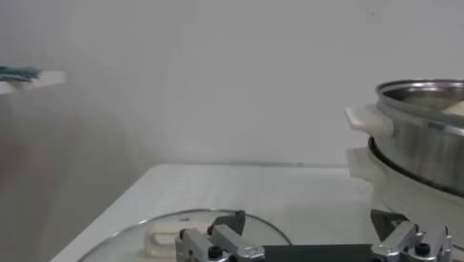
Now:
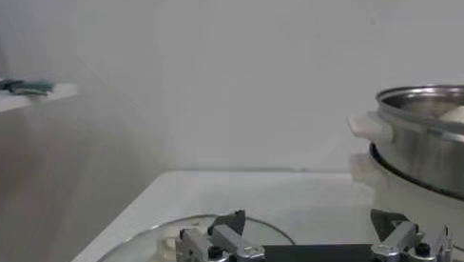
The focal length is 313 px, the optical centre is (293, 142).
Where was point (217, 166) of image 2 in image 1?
[210, 159]
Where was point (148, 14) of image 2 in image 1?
[140, 1]
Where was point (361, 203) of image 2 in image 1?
[359, 199]
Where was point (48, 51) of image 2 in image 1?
[35, 38]
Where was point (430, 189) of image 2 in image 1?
[430, 185]
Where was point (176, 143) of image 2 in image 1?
[168, 135]
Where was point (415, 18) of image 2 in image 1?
[417, 10]
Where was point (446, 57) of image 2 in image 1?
[447, 51]
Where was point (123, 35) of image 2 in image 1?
[114, 22]
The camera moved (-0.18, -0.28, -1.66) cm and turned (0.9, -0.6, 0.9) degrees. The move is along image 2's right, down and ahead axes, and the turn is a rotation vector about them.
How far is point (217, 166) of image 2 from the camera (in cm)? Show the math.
In image 1: (210, 159)
Lens distortion: small
Corrected for the turn = (210, 159) rotated by (-0.9, 0.6, -0.9) degrees = (214, 165)
Shift in x = 214 - 217 = -3 px, too small to triangulate
Depth ≈ 72.7 cm
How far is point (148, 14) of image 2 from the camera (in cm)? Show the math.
In image 1: (140, 1)
Lens distortion: small
Corrected for the turn = (140, 1) rotated by (-0.9, 0.6, -0.9) degrees = (143, 10)
Shift in x = 143 - 148 = -5 px, too small to triangulate
Depth ≈ 63.2 cm
